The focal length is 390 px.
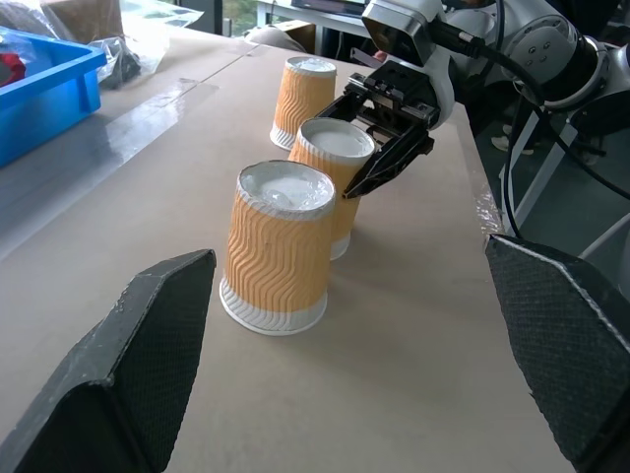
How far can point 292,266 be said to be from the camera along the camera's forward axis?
210mm

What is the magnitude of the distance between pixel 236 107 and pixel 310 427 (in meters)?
0.406

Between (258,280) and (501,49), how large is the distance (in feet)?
0.908

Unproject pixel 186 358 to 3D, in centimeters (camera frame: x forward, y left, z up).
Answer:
(8.0, 2.7, -2.5)

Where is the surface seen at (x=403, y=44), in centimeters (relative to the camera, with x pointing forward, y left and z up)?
(26.8, -6.1, 13.6)

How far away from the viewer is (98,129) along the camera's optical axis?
15.72 inches

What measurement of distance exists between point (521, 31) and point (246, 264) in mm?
287

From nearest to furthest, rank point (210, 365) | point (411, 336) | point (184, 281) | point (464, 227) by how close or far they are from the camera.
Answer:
1. point (184, 281)
2. point (210, 365)
3. point (411, 336)
4. point (464, 227)

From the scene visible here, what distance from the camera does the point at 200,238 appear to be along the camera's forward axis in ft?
0.943

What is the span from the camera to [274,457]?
179mm

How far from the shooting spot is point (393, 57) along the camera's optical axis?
29.7 cm

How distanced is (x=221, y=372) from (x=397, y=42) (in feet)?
0.803

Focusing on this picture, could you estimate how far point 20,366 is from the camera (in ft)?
0.629

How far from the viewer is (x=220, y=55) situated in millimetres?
640

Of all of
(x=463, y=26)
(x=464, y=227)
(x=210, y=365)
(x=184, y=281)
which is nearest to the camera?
(x=184, y=281)

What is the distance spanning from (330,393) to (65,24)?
53.0cm

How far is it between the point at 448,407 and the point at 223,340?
13.1 cm

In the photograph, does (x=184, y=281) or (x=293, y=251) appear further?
(x=293, y=251)

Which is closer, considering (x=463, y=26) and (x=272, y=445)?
(x=272, y=445)

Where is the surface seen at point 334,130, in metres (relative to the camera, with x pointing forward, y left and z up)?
(0.274, -0.013, 0.077)

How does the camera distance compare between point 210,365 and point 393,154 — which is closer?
point 210,365

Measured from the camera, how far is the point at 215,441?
7.11 inches

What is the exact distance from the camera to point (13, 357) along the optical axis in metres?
0.195
